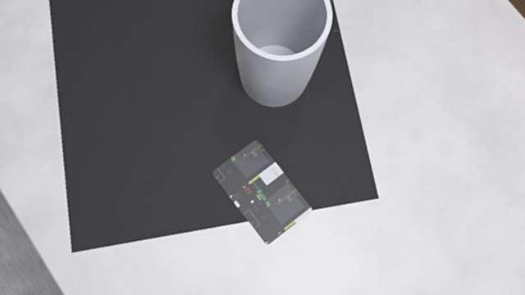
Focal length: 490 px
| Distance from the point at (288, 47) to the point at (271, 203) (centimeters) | 15.5 cm |
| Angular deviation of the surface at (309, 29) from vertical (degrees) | 2 degrees |
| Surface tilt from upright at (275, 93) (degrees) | 3 degrees |
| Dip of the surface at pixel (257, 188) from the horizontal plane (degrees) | 0 degrees |
